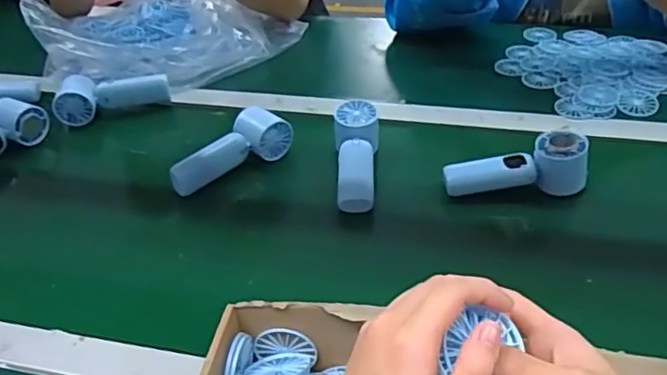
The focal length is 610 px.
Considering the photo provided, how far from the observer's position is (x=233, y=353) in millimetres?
447

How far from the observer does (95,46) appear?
0.923m

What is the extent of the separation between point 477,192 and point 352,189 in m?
0.139

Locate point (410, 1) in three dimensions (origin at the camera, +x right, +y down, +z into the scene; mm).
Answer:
(119, -288, 940)

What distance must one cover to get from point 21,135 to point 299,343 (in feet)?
1.713

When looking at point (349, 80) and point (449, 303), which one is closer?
point (449, 303)

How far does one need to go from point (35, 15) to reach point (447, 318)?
0.867 meters

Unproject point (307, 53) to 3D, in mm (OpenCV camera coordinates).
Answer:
(-51, -261, 1176)

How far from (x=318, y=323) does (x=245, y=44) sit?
0.610m

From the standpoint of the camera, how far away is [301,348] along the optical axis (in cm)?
48.3

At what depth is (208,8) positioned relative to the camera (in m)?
1.007

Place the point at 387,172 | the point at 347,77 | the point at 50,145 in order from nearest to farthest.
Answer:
the point at 387,172, the point at 50,145, the point at 347,77

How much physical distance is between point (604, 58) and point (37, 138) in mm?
803

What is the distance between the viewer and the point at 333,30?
1190mm

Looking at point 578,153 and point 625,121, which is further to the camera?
point 625,121

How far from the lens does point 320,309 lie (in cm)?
45.7

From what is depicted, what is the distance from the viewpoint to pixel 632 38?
941 mm

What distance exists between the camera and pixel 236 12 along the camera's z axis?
1041 mm

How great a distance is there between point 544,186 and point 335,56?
0.640 metres

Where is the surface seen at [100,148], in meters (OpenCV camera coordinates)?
(-0.341, -0.057, 0.886)

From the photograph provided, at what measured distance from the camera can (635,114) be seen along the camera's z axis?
0.784 meters

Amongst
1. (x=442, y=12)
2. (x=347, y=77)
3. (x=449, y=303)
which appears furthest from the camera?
(x=347, y=77)

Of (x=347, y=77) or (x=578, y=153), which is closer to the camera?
(x=578, y=153)
